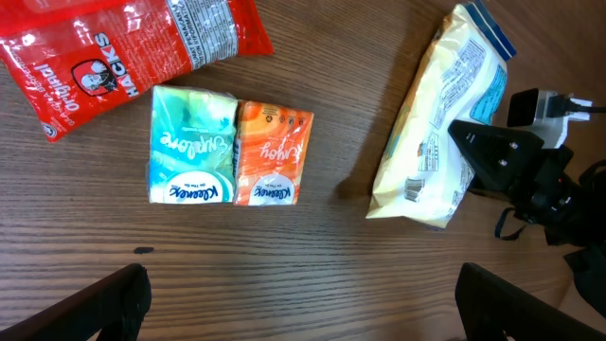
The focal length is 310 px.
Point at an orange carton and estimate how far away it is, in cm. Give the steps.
Pixel: (275, 127)
Opposite edges: (260, 205), (277, 106)
Span in the image = √((277 - 260)² + (205 - 106)²) = 100 px
True span ≈ 7.3 cm
Distance from the camera = focal length × true span / span in the image = 310 × 7.3 / 100 = 22.6 cm
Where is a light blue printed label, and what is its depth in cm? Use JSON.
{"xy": [487, 105], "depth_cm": 32.0}
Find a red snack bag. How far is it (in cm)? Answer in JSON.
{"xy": [91, 50], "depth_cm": 14.7}
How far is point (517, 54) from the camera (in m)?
0.37
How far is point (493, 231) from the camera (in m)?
0.48
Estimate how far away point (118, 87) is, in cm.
15.9
